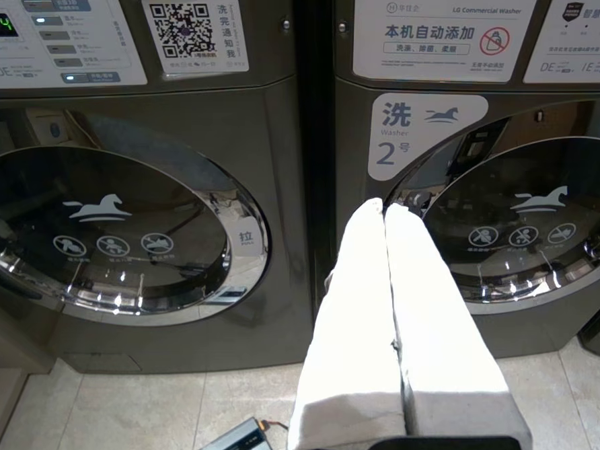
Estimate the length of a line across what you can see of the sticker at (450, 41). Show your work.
Real size ≈ 19.0 cm
Endpoints: (354, 41), (522, 41)
Size in pixels = 522 - 354 = 168 px
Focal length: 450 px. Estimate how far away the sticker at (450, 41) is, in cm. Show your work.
Distance from the camera = focal length · real size / size in pixels = 450 · 19.0 / 168 = 50.9 cm
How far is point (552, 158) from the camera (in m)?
0.67
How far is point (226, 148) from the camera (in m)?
0.62
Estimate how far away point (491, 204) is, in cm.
74.3
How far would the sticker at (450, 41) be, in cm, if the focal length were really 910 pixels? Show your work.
Distance from the camera = focal length · real size / size in pixels = 910 · 19.0 / 168 = 102.9 cm
